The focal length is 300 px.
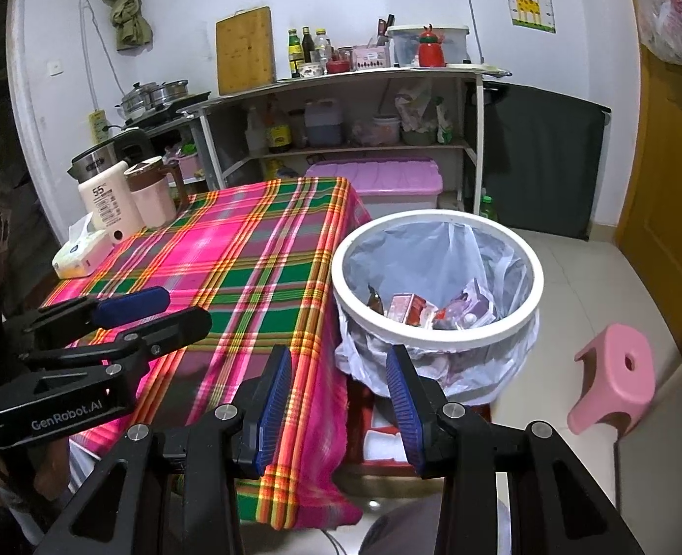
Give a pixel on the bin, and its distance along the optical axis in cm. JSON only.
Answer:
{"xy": [437, 337], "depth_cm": 23.8}

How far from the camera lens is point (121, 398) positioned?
8.4 centimetres

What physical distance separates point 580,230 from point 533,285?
1308mm

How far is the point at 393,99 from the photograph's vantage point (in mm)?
1189

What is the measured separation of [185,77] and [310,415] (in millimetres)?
1751

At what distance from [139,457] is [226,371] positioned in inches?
8.20

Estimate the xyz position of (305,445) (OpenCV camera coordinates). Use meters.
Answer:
(-0.026, 0.126, 0.202)

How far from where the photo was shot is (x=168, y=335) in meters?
0.127

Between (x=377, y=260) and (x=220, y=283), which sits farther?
(x=377, y=260)

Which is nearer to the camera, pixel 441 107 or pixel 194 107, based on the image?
pixel 194 107

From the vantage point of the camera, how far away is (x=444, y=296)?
433mm

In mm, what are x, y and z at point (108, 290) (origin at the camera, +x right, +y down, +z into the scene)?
(-372, 20, 381)

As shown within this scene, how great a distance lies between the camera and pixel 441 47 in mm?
794

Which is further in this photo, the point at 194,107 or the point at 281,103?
the point at 281,103

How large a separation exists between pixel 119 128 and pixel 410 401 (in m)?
1.811

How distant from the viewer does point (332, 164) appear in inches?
48.77

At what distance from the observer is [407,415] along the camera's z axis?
0.082m

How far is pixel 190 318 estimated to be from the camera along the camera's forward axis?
0.463 feet
